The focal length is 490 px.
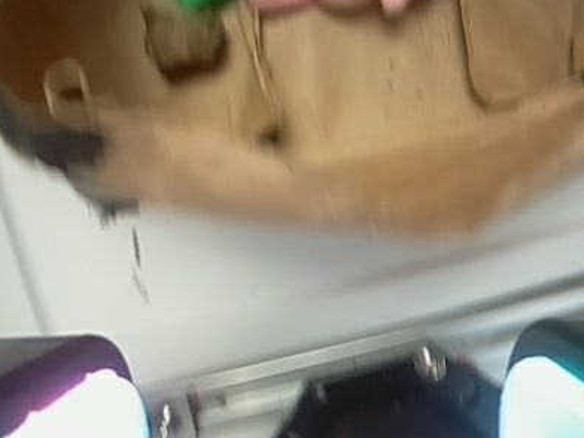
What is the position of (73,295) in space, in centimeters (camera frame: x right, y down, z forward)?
(-12.2, 4.3, 27.7)

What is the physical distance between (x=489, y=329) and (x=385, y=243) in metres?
0.077

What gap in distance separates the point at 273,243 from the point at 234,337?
5.7 cm

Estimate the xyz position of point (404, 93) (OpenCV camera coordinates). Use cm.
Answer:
(5.7, -6.3, 24.3)

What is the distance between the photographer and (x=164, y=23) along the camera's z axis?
24.4 cm

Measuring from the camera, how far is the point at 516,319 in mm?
273

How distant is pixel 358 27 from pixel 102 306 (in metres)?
0.205

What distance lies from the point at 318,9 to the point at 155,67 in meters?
0.088

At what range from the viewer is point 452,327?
27.4 centimetres

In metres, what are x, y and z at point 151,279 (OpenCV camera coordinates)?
(-0.078, 0.034, 0.276)

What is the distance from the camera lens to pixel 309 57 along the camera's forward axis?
9.67 inches

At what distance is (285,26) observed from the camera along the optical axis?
0.805 ft

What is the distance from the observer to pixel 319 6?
0.799 ft

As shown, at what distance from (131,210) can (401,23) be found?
17.5 centimetres

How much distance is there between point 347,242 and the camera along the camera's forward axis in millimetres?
271

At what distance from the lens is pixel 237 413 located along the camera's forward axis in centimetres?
28.1

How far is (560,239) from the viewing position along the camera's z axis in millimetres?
269

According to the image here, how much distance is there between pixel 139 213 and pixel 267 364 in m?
0.110
